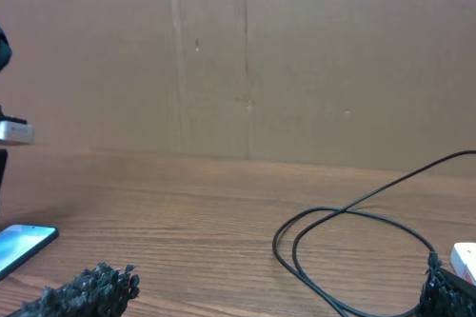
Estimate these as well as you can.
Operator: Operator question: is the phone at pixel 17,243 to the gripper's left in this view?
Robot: Yes.
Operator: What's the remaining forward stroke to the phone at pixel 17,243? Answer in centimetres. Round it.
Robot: 24 centimetres.
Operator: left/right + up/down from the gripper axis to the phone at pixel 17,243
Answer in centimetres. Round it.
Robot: Left by 33 centimetres, down by 18 centimetres.
